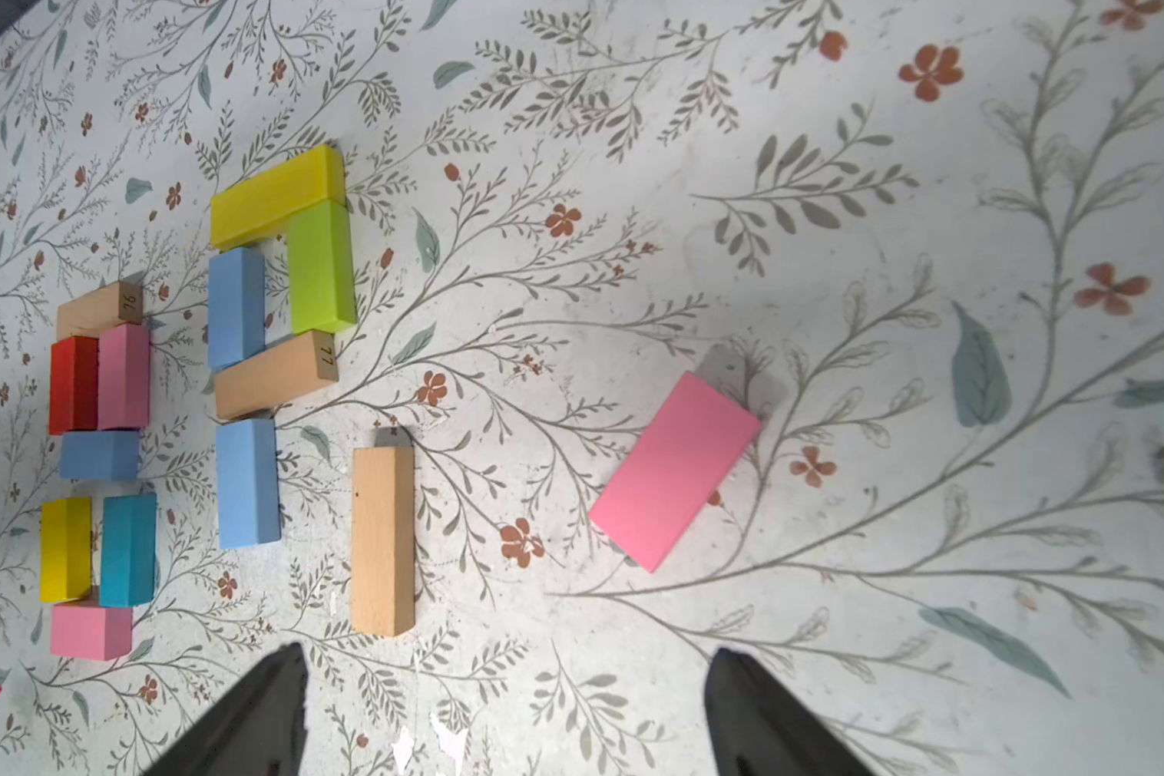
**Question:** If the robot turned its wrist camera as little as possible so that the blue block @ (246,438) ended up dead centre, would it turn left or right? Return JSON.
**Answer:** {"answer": "left"}

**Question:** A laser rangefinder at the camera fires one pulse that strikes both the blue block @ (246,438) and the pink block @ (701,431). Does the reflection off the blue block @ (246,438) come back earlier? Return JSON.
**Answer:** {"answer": "no"}

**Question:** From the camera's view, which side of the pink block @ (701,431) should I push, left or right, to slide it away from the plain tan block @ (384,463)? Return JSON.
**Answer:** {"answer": "left"}

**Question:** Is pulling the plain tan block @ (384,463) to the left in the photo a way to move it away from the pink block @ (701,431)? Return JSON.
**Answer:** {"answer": "yes"}

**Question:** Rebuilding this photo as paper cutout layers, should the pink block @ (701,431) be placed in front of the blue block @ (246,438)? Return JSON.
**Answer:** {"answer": "yes"}

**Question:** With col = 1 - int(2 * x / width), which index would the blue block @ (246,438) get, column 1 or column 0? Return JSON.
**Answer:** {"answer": "column 1"}

